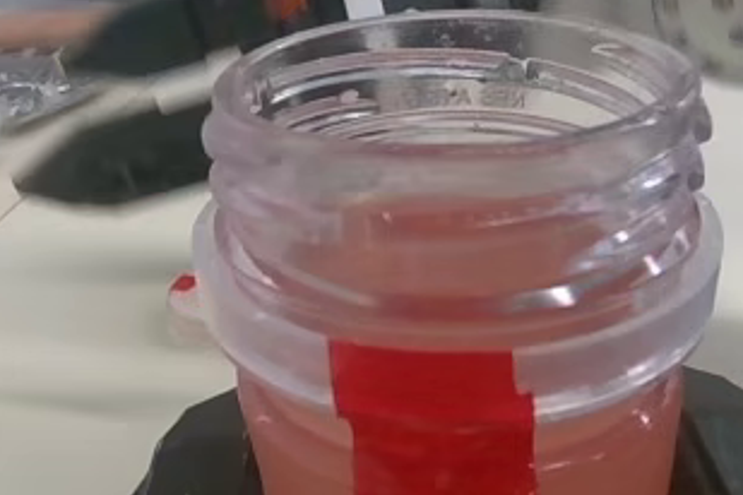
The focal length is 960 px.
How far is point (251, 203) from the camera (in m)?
0.060
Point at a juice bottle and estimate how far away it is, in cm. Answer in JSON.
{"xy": [371, 296], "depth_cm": 5.7}
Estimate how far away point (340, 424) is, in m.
0.060
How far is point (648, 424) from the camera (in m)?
0.064
